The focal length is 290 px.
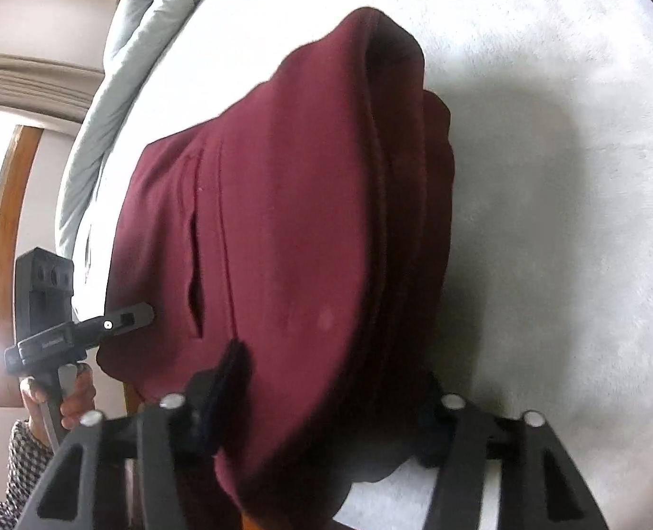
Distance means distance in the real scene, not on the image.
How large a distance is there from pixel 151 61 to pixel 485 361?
0.99 m

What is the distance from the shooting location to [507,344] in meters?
0.11

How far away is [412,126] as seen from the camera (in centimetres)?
10.4

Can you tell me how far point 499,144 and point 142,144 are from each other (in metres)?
0.58

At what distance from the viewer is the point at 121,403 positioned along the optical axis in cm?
126.1

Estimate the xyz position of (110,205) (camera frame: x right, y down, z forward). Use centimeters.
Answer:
(-47.1, -13.7, 50.2)

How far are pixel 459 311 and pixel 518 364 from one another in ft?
0.13

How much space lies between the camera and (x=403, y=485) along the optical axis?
0.428 feet

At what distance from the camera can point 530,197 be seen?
10.5 cm

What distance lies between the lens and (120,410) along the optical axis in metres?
1.26

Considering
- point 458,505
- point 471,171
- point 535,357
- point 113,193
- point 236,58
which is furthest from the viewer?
point 113,193

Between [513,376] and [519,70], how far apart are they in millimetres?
156

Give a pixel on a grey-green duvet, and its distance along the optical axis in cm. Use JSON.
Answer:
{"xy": [121, 77], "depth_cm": 55.0}

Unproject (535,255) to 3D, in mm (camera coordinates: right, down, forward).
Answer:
(91, -5, 103)

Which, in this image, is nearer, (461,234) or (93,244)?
(461,234)

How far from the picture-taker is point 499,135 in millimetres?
114

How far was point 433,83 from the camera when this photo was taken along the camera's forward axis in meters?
0.14

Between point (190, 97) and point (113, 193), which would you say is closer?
point (190, 97)
